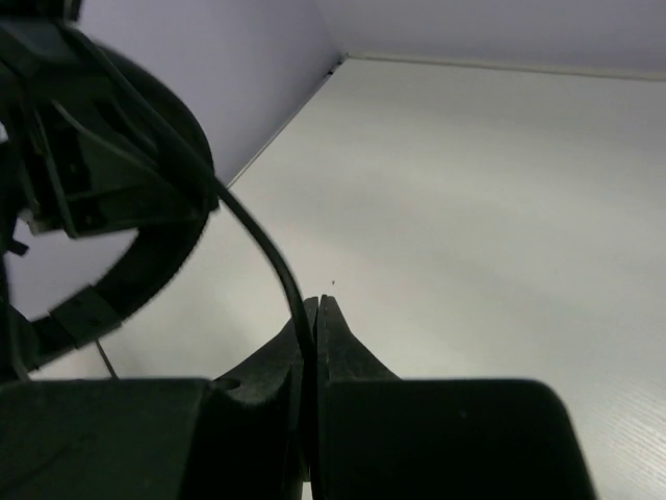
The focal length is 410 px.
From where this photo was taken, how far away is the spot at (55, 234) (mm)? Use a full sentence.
The z-distance from the camera to the spot at (55, 234) is 656 mm.
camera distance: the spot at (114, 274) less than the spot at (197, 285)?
Yes
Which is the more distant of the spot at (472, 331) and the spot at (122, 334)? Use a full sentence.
Between the spot at (472, 331) and the spot at (122, 334), the one lying at greater depth is the spot at (122, 334).
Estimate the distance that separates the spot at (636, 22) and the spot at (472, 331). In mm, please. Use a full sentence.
The direct distance between the spot at (636, 22) and the spot at (472, 331) works out to 397 mm.
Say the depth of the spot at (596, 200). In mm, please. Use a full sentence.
The estimated depth of the spot at (596, 200) from the camera is 422 mm.
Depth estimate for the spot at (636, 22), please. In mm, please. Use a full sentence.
The camera is separated from the spot at (636, 22) by 458 mm.
